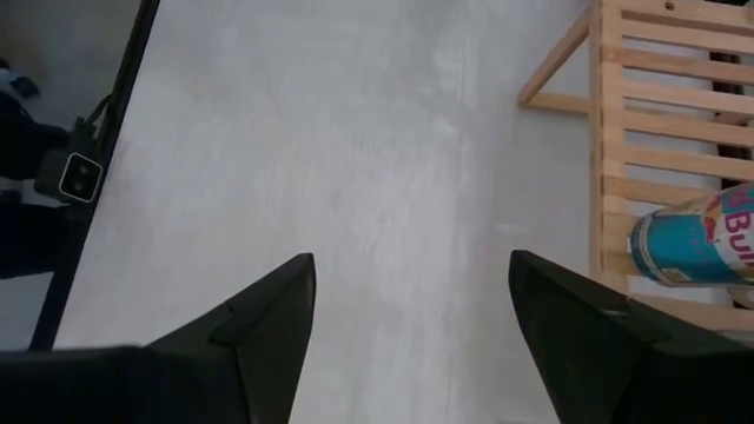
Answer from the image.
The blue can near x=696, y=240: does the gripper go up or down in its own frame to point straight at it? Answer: For pointing at the blue can near x=696, y=240, the required vertical shift in the gripper's frame is down.
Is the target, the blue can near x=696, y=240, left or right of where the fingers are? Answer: To bring the tool in line with the blue can near x=696, y=240, nudge it right.
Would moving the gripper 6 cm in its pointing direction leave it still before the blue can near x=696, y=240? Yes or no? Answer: Yes
